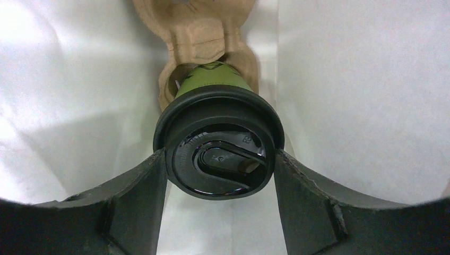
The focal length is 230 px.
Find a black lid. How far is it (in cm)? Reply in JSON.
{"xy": [219, 133], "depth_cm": 13.1}
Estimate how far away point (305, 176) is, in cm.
9.6
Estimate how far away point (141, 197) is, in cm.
9.3
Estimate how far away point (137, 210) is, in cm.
8.9
